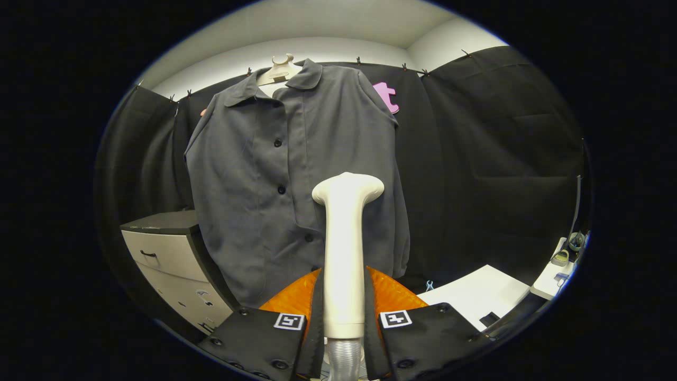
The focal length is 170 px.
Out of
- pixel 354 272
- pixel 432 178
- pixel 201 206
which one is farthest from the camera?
pixel 432 178

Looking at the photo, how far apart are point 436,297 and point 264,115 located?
84.1 cm

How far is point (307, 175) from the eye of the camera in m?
0.287

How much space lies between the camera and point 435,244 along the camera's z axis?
1.063 metres

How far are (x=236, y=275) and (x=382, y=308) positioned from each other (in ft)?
1.056

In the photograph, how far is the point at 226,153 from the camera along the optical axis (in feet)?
0.876

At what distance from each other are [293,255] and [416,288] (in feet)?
4.225

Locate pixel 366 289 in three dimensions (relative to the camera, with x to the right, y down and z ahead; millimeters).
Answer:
(15, 68, 97)

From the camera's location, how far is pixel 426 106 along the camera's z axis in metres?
0.933

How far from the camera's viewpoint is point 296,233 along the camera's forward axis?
283 mm

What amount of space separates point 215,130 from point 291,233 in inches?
11.40

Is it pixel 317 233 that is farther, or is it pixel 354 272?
pixel 317 233

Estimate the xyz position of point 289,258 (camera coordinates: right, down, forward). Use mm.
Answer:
(-96, 125, 283)

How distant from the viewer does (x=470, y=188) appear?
81.2 cm

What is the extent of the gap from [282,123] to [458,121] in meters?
1.040

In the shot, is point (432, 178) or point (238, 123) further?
point (432, 178)

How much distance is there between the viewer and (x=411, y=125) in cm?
94.6

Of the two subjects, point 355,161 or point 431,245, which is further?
point 431,245

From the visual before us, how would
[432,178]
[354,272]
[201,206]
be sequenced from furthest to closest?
[432,178] → [201,206] → [354,272]

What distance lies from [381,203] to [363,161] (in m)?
0.089

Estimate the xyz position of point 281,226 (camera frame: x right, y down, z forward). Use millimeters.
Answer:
(-105, 57, 280)

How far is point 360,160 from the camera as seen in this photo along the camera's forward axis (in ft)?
0.961

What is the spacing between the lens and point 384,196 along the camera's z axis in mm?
280
